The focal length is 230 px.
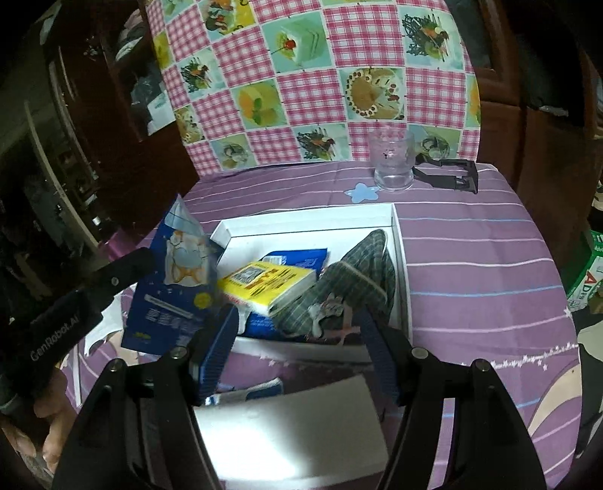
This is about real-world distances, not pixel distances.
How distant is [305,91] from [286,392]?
1.613 feet

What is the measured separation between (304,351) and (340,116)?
43.5 cm

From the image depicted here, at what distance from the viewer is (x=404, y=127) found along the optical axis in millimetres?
390

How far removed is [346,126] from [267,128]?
184 millimetres

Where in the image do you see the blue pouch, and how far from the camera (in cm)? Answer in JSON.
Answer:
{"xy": [176, 286], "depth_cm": 16.9}

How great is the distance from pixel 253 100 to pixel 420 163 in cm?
38.4

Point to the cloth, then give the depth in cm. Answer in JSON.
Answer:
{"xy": [470, 245], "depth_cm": 24.4}

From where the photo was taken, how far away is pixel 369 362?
0.618 ft

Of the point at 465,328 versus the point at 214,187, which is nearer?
the point at 465,328

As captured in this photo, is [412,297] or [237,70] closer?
[412,297]

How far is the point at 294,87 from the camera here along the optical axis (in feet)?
1.260

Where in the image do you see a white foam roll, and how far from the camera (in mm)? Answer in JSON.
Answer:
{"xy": [290, 425], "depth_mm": 118}

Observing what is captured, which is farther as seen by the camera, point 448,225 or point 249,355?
point 448,225

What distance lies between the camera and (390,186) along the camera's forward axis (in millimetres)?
370

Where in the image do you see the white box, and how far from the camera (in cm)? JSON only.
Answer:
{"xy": [398, 241], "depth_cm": 24.9}

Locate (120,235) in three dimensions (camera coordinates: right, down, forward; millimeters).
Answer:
(-277, -20, 281)

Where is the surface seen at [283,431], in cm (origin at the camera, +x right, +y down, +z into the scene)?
(-1.0, 11.7, 11.5)

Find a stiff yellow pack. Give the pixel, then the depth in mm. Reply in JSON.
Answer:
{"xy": [269, 282], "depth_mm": 234}

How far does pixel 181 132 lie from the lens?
21.89 inches

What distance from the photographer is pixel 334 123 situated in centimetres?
43.5

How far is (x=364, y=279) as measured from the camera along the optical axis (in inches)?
6.93

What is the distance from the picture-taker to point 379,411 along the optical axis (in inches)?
5.99
